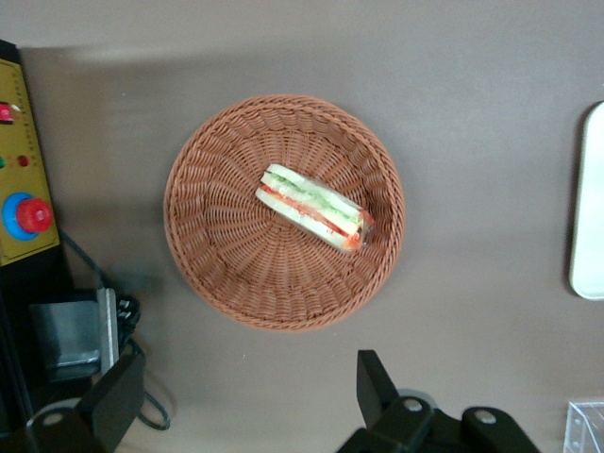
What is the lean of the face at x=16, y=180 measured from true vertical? 3°.
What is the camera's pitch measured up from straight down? 13°.
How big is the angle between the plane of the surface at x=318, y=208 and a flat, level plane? 44°.
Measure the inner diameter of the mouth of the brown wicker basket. 27.4 cm.
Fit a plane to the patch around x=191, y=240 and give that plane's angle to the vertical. 35°.
